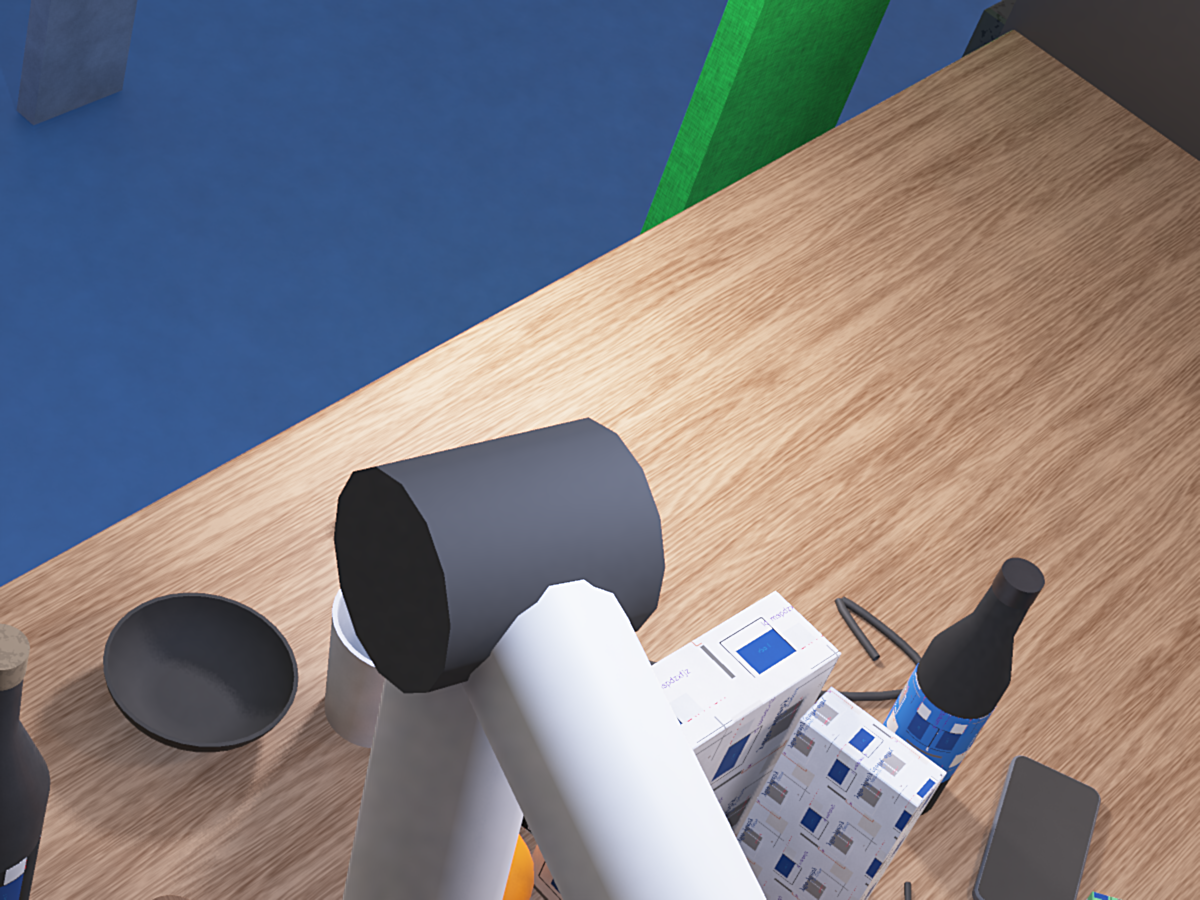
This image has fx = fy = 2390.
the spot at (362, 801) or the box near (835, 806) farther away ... box near (835, 806)
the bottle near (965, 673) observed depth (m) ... 1.59
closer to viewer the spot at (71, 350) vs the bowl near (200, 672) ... bowl near (200, 672)
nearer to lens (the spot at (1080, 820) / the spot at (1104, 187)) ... spot at (1080, 820)
